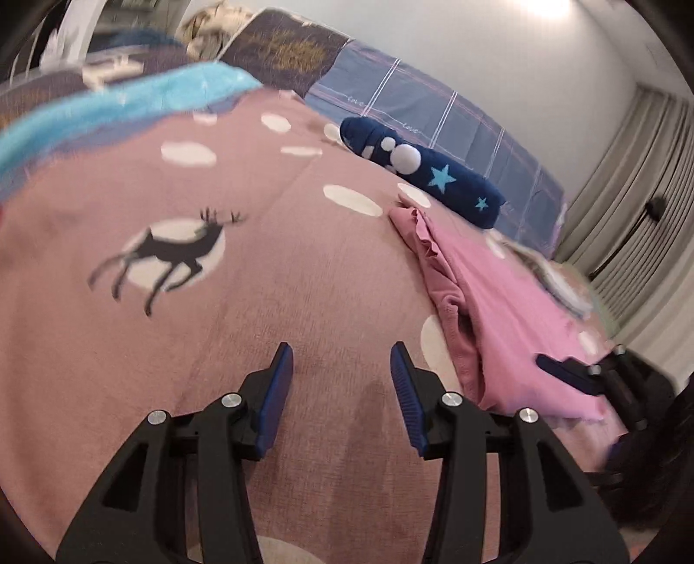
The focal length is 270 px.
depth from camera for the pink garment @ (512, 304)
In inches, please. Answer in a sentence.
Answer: Looking through the camera, the pink garment @ (512, 304) is about 11.1 in away.
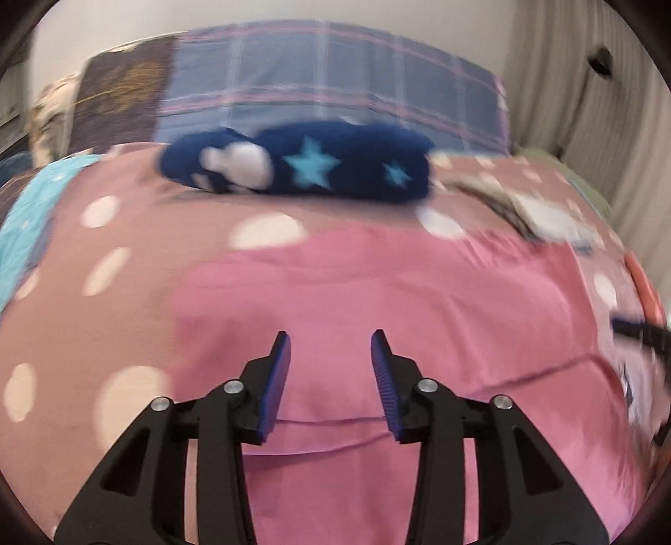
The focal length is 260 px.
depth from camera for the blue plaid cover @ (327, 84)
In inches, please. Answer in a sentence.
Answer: Looking through the camera, the blue plaid cover @ (327, 84) is about 27.6 in away.
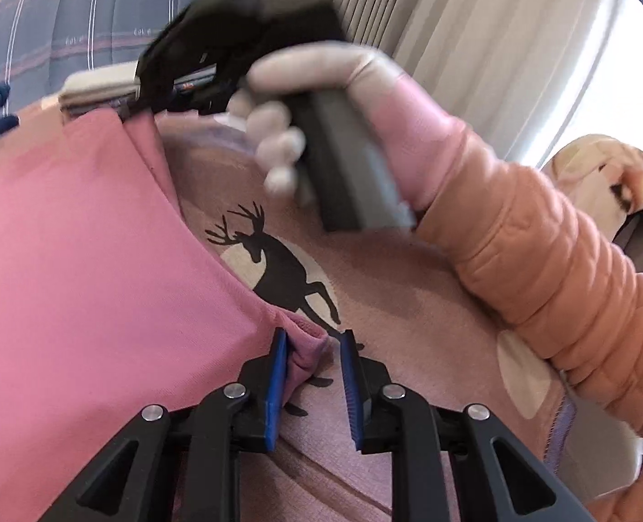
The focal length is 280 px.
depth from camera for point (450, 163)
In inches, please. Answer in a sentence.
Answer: Looking through the camera, point (450, 163) is about 4.8 in away.
